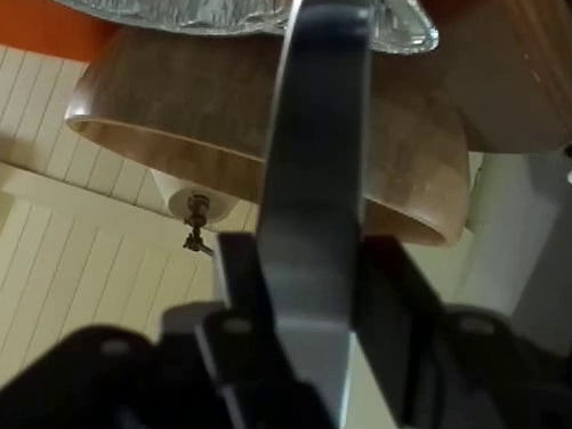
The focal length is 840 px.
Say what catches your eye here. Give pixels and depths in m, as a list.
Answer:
- knife [324, 75]: 0.176 m

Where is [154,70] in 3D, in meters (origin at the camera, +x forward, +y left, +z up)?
(0.466, 0.074, 0.081)

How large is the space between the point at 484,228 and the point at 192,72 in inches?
32.67

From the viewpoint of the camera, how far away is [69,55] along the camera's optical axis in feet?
6.91

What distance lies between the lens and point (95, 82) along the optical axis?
0.50 meters

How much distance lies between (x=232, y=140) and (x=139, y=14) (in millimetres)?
86

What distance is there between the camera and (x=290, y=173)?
17.3 centimetres

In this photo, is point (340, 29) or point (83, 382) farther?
point (340, 29)

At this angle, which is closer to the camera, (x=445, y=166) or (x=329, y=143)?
(x=329, y=143)

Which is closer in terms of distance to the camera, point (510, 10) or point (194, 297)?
point (510, 10)

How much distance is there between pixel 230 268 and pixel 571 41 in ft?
1.61

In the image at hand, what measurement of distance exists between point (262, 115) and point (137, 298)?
5.120 feet

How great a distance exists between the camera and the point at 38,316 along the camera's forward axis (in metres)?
2.05

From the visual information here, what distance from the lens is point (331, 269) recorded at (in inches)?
6.77

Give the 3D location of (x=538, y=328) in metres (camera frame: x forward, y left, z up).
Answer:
(1.279, -0.353, -0.162)

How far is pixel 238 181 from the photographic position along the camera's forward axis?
2.142ft

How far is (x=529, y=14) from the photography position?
51.7cm

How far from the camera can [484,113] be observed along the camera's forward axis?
0.71m
